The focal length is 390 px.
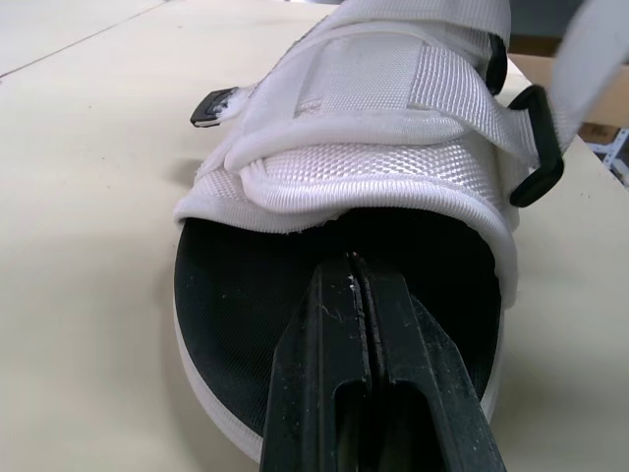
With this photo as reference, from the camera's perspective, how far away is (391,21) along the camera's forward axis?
0.338 feet

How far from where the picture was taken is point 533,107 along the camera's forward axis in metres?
0.09

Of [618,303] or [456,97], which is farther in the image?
[618,303]

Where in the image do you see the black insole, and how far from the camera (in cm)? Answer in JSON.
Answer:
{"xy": [236, 294], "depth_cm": 10.9}

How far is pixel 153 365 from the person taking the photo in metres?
0.09

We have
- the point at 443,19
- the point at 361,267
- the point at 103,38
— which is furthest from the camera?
the point at 103,38

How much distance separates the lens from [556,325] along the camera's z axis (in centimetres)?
11.0

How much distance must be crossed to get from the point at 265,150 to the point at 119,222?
0.07m

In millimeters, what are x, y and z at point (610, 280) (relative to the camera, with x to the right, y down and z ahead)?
(102, 15, 130)

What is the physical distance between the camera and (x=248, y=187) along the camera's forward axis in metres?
0.09

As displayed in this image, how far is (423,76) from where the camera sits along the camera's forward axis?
8.5 centimetres

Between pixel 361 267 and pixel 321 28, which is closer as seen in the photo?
pixel 361 267

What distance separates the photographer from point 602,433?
0.09 meters

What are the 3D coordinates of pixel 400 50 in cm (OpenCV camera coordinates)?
(2.1, -4.6, 9.3)

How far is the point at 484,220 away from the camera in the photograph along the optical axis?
0.09 meters

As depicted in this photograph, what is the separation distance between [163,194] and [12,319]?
2.51 inches

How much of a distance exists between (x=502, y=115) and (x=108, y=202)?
132 millimetres

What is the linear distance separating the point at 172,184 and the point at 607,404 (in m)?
0.16
